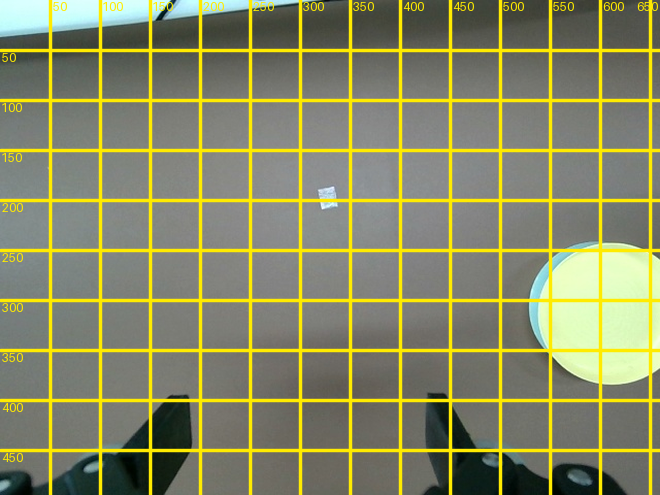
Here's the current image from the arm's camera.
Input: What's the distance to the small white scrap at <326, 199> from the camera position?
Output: 56 centimetres.
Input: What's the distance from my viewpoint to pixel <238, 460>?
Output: 58 centimetres.
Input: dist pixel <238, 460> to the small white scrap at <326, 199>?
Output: 40 centimetres.
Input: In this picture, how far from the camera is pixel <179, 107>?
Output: 58 centimetres.
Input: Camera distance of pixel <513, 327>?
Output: 55 centimetres.
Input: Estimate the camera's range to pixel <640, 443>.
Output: 54 centimetres.
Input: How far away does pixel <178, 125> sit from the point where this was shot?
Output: 58 centimetres.
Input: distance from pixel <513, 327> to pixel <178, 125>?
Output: 55 centimetres.
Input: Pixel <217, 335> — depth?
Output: 58 centimetres.
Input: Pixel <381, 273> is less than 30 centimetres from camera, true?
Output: No.
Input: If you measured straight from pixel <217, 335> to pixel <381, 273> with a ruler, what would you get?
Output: 25 centimetres.
